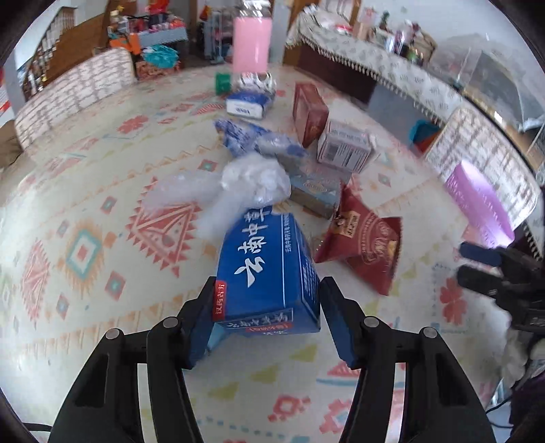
### what depth is the red box at x=309, y=113 at
19.3 cm.

### I want to know how far the blue packet at x=248, y=103 is from the red box at x=309, y=113.
9.9 cm.

### is the red snack bag at x=361, y=244 behind the white box at x=344, y=146 depth-wise
No.

